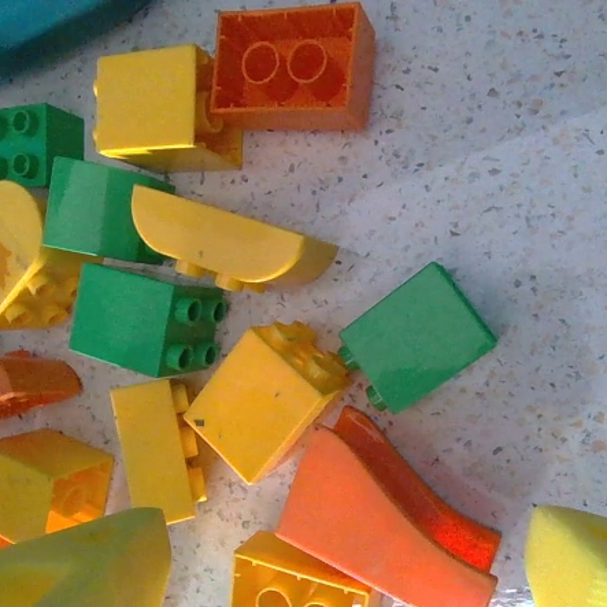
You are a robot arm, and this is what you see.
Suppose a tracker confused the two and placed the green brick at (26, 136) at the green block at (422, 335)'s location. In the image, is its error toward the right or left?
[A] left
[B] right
[B]
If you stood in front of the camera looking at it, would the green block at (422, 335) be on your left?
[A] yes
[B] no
[A]
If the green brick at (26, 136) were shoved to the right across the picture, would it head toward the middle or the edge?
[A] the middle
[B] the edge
[A]
